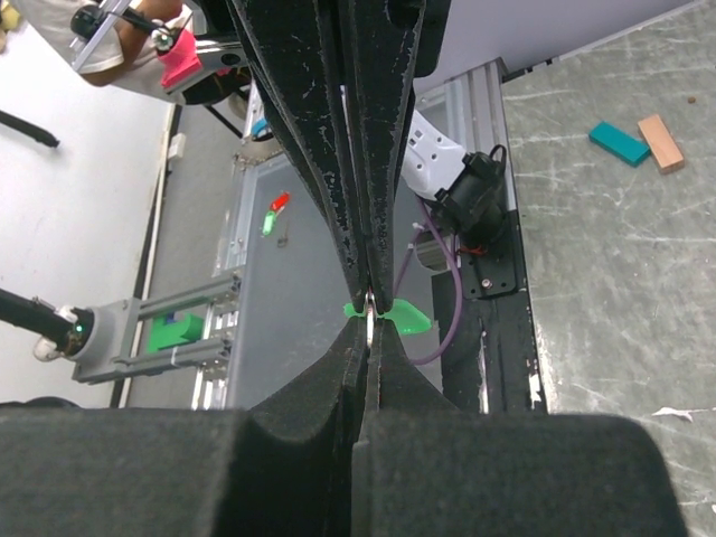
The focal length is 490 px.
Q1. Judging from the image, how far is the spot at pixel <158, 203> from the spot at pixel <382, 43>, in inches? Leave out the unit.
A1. 116.6

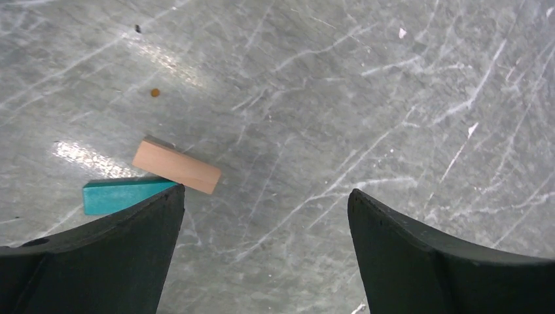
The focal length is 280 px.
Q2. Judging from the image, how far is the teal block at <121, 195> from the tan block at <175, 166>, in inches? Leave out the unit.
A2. 2.1

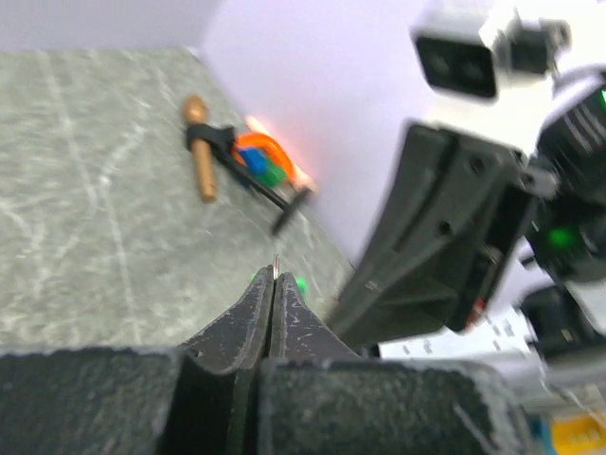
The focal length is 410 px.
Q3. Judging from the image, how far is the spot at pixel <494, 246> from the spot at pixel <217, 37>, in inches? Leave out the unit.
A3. 35.1

